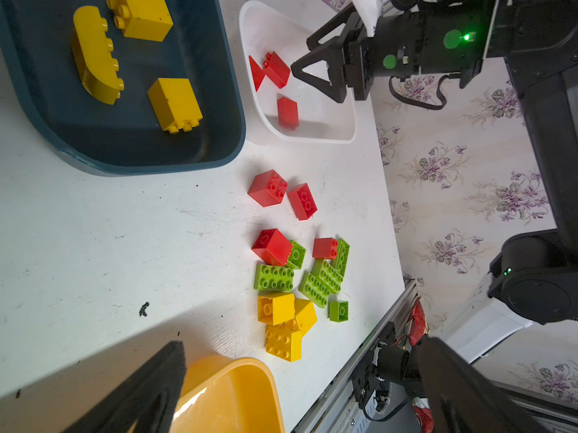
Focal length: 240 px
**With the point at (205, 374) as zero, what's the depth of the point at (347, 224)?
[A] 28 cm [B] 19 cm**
A

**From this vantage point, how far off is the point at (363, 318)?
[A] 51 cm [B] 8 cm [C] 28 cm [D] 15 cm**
A

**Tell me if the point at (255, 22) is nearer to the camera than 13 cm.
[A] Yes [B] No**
B

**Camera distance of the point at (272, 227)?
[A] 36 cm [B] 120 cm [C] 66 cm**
A

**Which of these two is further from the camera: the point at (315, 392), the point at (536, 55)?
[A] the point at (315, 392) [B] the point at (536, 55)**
A

